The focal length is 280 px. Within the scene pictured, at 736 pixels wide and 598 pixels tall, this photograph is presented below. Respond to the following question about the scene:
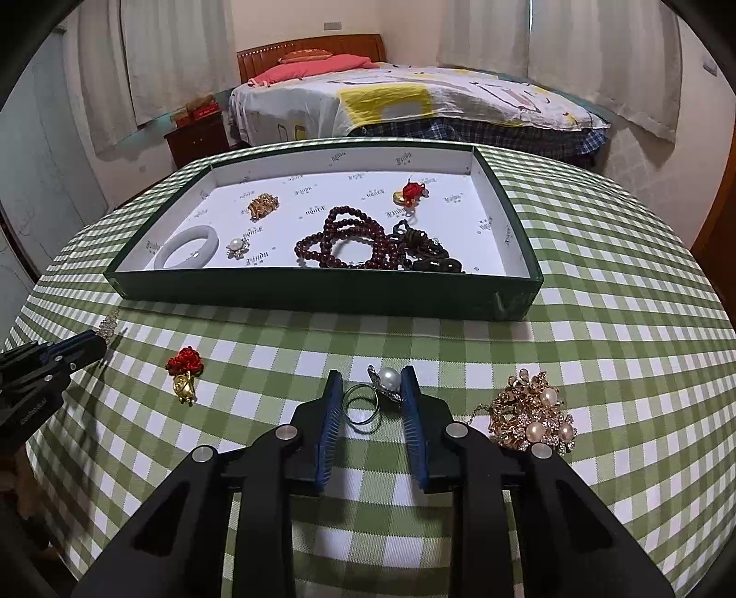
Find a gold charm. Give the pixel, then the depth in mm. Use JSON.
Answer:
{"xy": [186, 378], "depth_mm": 134}

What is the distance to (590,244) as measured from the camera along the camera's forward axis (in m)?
0.20

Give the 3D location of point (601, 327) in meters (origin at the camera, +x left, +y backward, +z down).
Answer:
(-0.154, -0.143, 0.013)

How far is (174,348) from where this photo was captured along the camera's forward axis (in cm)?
15.5

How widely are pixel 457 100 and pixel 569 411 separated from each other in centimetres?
70.4

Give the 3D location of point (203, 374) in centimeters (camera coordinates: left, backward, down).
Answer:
(10.0, -14.2, 3.9)

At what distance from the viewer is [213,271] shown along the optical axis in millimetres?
145

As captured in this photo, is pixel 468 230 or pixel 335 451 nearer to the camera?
pixel 335 451

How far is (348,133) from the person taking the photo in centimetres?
46.0

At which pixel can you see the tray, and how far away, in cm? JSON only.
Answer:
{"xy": [299, 295], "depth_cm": 15.5}

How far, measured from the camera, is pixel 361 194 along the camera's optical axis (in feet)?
0.84

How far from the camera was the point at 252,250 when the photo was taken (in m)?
0.21

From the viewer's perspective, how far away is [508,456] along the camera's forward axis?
0.219 feet

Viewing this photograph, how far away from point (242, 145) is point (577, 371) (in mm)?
2527

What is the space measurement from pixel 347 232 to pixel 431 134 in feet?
1.65

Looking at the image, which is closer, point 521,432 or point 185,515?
point 185,515

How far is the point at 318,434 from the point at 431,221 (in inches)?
7.50

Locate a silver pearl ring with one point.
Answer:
(368, 405)

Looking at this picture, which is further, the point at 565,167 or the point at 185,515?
the point at 565,167

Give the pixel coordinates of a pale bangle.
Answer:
(189, 251)

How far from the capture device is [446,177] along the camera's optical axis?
27.4cm
